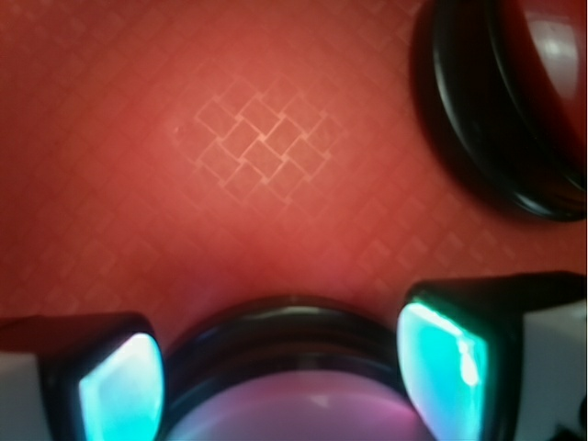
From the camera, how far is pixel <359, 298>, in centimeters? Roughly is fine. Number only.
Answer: 9
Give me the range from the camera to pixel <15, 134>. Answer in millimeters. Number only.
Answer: 76
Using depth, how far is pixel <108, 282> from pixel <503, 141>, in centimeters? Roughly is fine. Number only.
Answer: 11
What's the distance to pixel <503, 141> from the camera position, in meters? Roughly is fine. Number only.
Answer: 0.08
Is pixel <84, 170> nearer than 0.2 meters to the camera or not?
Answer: yes
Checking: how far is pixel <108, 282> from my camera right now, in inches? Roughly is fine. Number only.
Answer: 3
